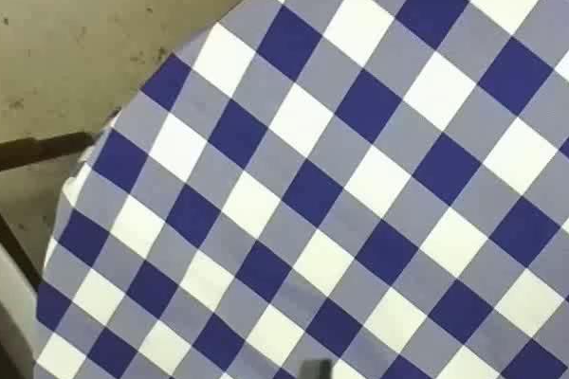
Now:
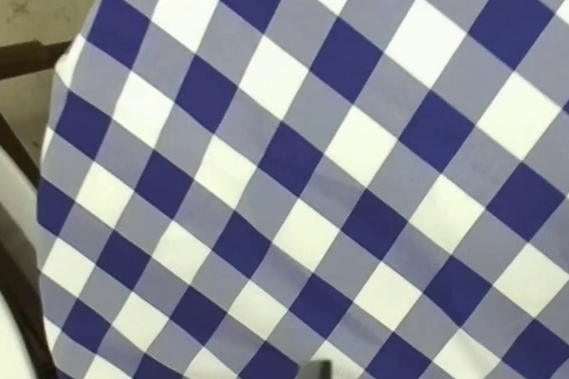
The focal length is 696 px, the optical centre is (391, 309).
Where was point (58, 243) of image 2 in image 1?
[53, 337]
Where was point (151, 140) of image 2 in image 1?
[143, 252]
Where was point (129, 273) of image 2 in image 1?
[116, 365]
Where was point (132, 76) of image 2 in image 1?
[129, 199]
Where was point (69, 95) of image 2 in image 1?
[73, 213]
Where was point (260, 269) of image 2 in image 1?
[234, 363]
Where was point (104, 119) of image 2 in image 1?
[103, 234]
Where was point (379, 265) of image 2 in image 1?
[338, 362]
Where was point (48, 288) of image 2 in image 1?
[41, 376]
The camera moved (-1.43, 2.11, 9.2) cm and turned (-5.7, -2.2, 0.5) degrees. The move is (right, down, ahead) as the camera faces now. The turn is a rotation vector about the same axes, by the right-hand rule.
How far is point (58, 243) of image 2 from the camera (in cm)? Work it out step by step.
Same point in image 1: (53, 337)
Lens distortion: small
With the camera's turn undone = (53, 337) rotated by (5.7, 2.2, -0.5) degrees = (85, 271)
Parallax in y = 271 - 243 = 28 px
Pixels from centre = 271 - 309 = -38 px
Depth = (focal length * move down - pixels from centre * move ahead) / parallax = (696 * 2.11 - (-38) * 9.2) / 28 = (1468.56 - (-349.6)) / 28 = 1818.16 / 28 = 64.9 cm
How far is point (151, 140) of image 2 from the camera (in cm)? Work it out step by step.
Same point in image 1: (143, 252)
Lens distortion: small
With the camera's turn undone = (143, 252) rotated by (5.7, 2.2, -0.5) degrees = (169, 185)
Parallax in y = 185 - 140 = 45 px
Pixels from centre = 185 - 309 = -124 px
Depth = (focal length * move down - pixels from centre * move ahead) / parallax = (696 * 2.11 - (-124) * 9.2) / 45 = (1468.56 - (-1140.8)) / 45 = 2609.36 / 45 = 58.0 cm
